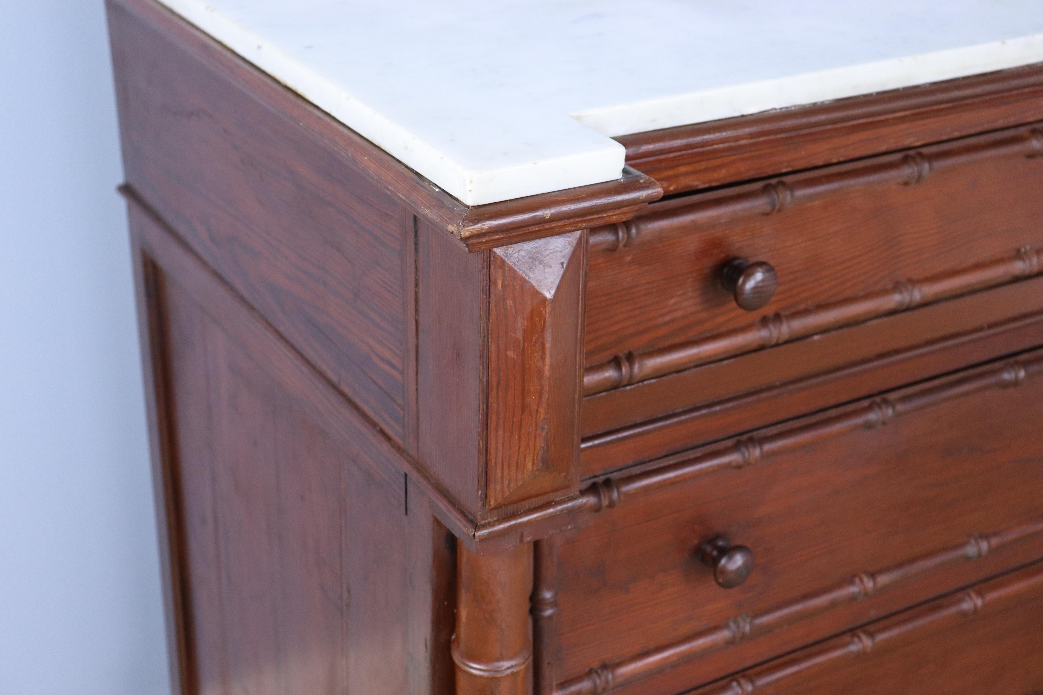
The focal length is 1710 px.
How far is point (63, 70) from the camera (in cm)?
149.6
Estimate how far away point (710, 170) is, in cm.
107.7
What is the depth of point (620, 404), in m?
1.123
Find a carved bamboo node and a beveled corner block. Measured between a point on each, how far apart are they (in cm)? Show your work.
Carved bamboo node: at (490, 666), depth ~ 109.5 cm
Beveled corner block: at (534, 367), depth ~ 98.7 cm
Offset across the image ~ 19.4 cm
Depth offset = 109.5 - 98.7 = 10.8 cm
Distance = sqrt(offset across the image**2 + depth offset**2) = sqrt(19.4**2 + 10.8**2) = 22.2 cm
